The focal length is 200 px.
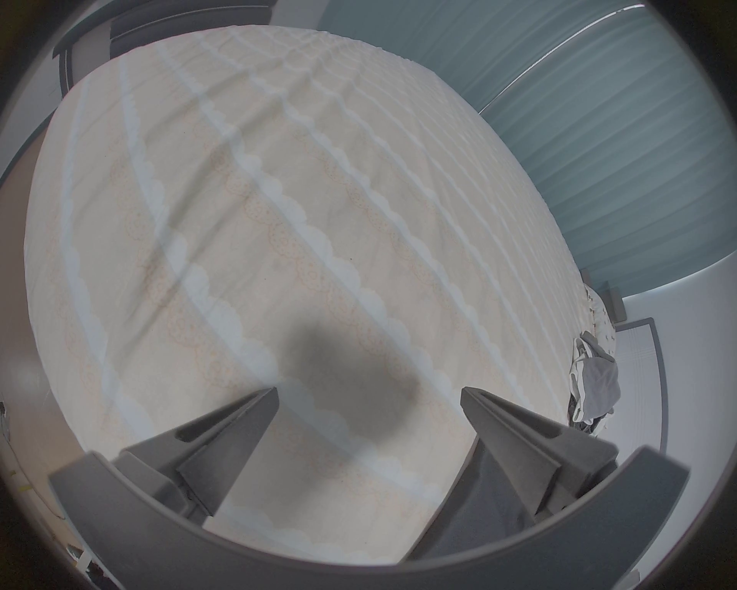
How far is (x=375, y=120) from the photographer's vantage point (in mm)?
210

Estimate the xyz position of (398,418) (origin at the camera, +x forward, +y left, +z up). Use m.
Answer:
(0.126, -0.022, -0.086)

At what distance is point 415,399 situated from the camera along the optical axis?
0.444 feet

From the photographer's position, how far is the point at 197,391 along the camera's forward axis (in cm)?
7.6

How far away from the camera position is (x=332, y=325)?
0.123m

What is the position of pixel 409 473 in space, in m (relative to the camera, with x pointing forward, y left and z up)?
(0.117, -0.031, -0.133)

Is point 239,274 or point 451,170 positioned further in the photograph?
point 451,170

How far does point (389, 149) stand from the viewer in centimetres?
20.2

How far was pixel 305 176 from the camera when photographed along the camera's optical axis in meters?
0.141

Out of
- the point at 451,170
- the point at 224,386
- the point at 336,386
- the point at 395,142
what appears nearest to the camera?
the point at 224,386

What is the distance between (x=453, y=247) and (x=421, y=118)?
0.923 feet

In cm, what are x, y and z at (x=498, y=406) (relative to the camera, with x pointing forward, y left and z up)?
(6.3, -5.1, -4.4)

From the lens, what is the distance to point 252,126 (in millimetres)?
128

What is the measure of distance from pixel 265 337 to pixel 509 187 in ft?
2.014

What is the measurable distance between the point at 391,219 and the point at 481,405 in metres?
0.153

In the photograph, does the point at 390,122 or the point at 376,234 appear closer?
the point at 376,234

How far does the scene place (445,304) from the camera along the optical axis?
6.85 inches

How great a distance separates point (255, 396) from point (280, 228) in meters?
0.101

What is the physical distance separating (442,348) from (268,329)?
0.134 m

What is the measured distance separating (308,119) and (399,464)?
12.43 inches

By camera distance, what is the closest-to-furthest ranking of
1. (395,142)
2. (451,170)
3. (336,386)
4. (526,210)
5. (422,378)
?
(336,386) < (422,378) < (395,142) < (451,170) < (526,210)

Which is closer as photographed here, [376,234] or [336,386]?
[336,386]

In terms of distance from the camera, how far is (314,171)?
0.479ft
